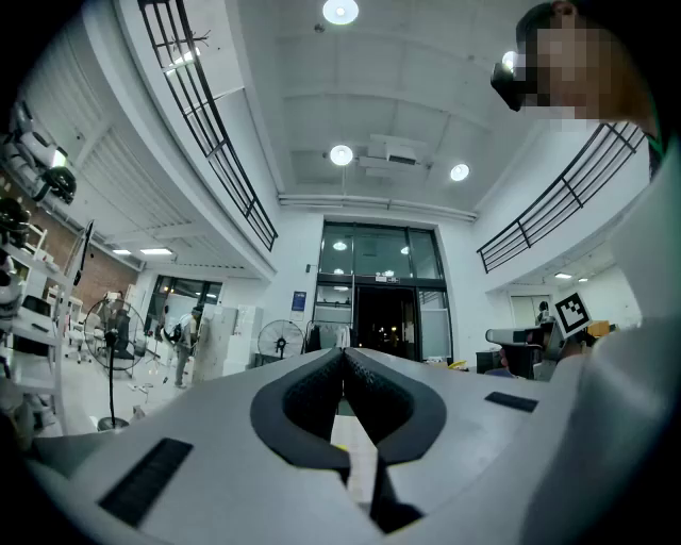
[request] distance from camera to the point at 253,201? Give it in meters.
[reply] 3.06 meters
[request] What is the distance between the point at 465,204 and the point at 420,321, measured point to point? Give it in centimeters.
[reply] 520 centimeters
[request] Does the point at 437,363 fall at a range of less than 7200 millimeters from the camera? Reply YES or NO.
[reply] YES
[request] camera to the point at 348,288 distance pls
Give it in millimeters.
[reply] 4390 millimeters
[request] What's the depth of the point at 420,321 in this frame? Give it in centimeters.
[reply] 395 centimeters
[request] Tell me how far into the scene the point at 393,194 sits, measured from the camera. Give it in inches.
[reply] 202 inches
